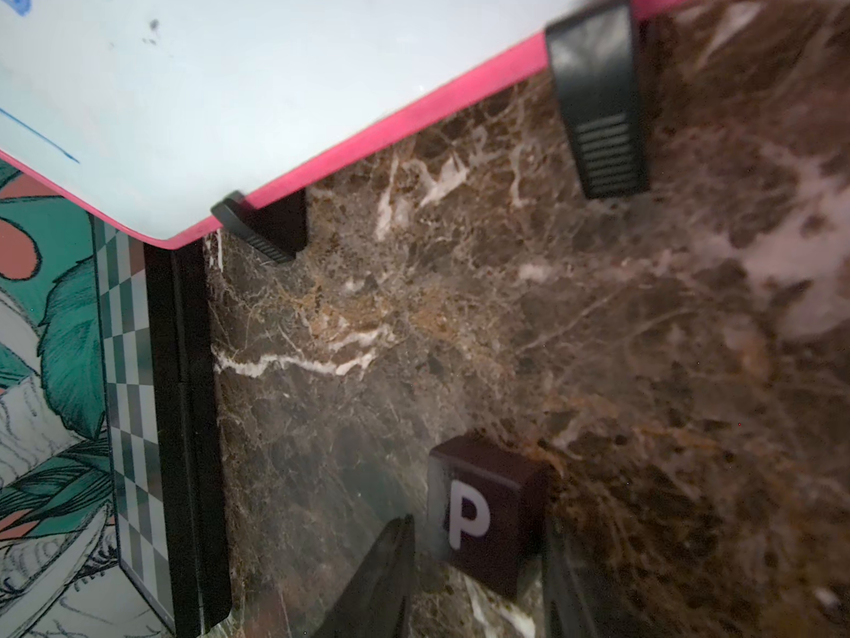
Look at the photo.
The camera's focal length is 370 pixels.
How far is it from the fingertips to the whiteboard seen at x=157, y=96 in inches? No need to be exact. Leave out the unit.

6

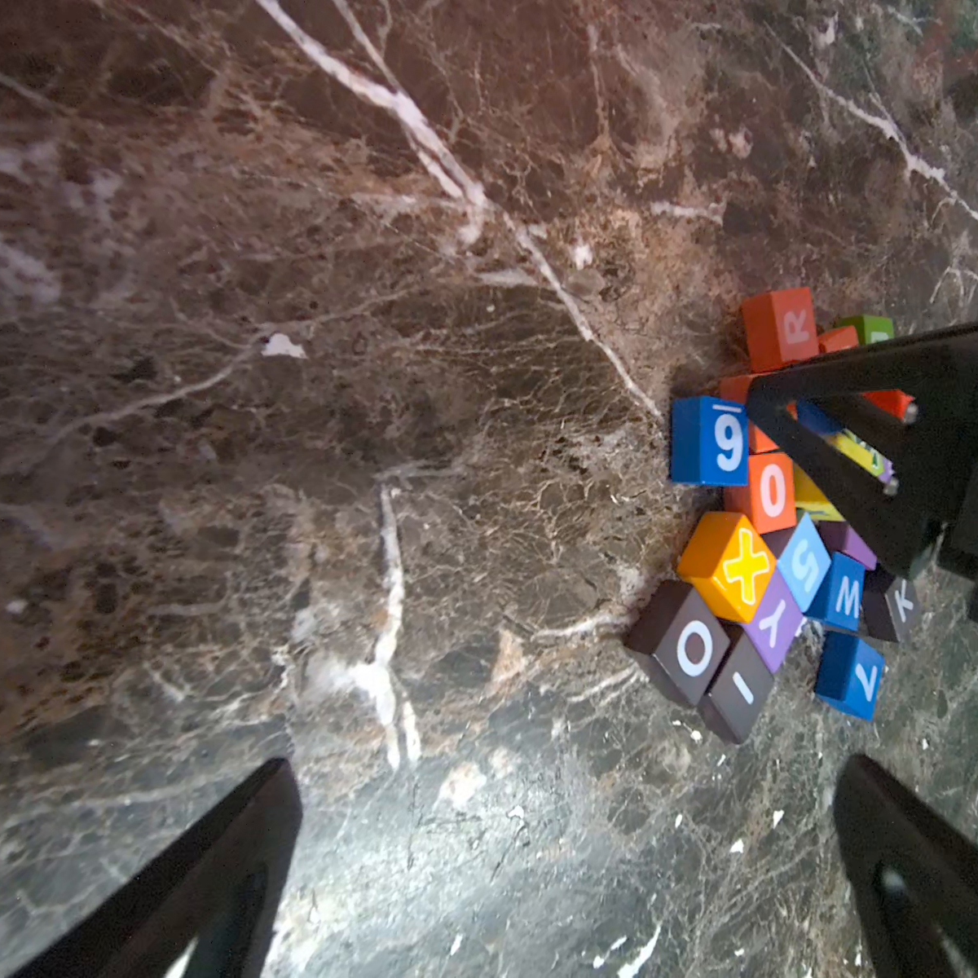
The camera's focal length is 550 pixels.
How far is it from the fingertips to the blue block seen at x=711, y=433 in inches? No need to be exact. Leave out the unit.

5

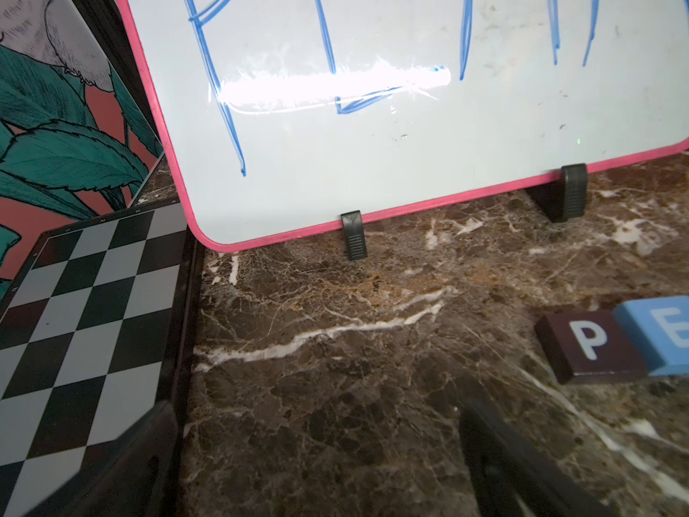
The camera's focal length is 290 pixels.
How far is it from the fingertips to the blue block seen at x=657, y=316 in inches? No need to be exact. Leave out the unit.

7

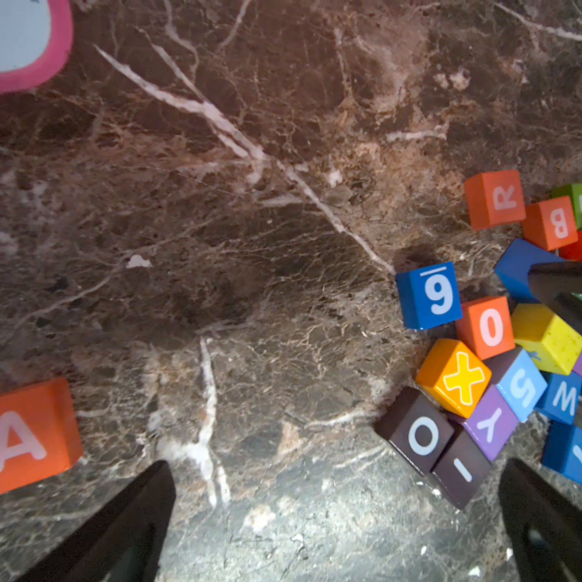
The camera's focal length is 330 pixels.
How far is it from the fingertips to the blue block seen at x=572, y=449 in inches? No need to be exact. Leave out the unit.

8

